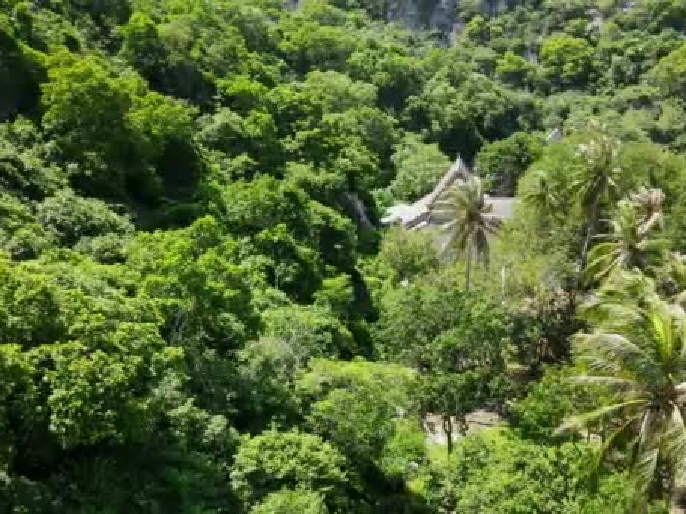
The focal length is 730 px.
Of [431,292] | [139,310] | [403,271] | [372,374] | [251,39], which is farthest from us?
[251,39]

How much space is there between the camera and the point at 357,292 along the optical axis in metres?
46.9

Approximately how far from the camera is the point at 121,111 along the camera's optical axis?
3724 centimetres

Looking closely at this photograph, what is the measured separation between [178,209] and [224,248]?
214 inches

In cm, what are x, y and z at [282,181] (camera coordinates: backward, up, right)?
(-4853, 503, -402)

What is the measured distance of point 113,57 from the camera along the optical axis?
4816 centimetres

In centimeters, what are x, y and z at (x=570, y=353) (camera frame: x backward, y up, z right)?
(-3615, -482, 1133)

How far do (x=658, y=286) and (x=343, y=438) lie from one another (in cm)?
2242

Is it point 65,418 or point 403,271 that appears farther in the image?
point 403,271

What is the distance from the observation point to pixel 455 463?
2553 centimetres

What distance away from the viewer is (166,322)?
2617 cm

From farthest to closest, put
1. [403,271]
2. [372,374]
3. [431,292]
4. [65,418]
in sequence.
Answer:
[403,271] > [431,292] > [372,374] > [65,418]

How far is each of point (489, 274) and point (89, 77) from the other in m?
24.3

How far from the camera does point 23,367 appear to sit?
61.7 ft

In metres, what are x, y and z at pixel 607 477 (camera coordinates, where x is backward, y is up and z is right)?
(-24.80, -7.52, 9.01)

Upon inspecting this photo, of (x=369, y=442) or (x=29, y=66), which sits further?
(x=29, y=66)

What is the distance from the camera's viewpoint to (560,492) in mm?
23392

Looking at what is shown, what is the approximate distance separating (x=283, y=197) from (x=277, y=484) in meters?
23.4

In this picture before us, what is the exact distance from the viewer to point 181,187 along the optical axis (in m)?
42.6

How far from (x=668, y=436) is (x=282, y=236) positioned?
26835 millimetres

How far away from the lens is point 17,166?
106ft

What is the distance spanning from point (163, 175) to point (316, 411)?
2161 centimetres

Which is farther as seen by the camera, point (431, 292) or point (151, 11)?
point (151, 11)
